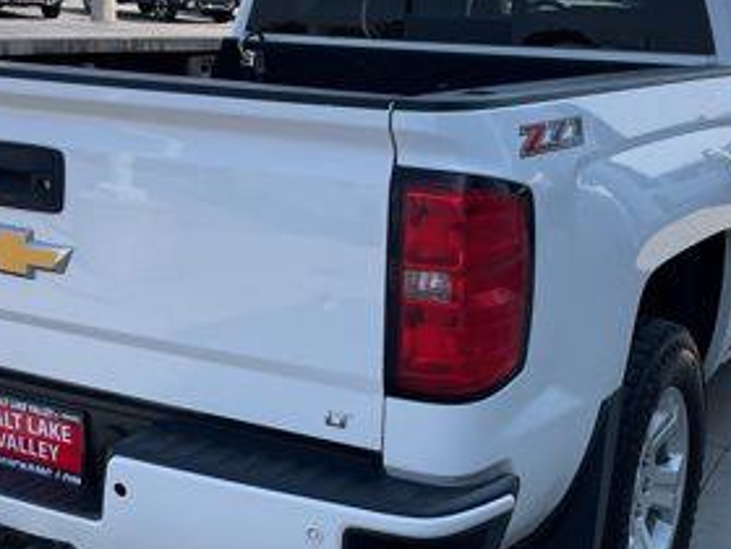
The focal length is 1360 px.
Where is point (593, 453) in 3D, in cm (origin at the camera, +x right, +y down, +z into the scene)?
(51, 40, 307)

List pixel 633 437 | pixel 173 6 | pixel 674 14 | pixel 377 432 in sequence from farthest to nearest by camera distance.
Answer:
1. pixel 173 6
2. pixel 674 14
3. pixel 633 437
4. pixel 377 432

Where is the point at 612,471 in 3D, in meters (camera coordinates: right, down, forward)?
(0.57, 0.46, 3.17)

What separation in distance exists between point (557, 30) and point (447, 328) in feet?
7.12

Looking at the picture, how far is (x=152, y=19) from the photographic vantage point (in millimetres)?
31874

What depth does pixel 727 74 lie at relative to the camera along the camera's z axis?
390 centimetres

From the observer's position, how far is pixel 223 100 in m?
2.62

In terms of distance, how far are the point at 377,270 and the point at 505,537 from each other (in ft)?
2.11

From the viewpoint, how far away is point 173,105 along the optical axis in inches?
105

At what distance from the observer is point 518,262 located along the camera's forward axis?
2587 mm

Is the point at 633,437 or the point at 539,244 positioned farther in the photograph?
the point at 633,437

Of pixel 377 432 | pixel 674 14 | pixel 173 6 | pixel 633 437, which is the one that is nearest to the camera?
pixel 377 432

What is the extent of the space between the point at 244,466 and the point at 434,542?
0.40 metres

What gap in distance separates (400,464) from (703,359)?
1766 mm

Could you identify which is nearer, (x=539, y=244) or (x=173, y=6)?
(x=539, y=244)

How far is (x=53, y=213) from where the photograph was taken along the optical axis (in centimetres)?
287

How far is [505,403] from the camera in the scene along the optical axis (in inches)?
104

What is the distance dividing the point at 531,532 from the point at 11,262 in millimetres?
1271

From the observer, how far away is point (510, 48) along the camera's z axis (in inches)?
174

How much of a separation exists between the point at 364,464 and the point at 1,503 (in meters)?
0.87

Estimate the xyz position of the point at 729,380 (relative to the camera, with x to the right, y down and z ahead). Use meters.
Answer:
(1.62, 0.47, 6.04)

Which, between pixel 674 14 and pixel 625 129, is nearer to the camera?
pixel 625 129

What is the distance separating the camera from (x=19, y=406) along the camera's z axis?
305cm
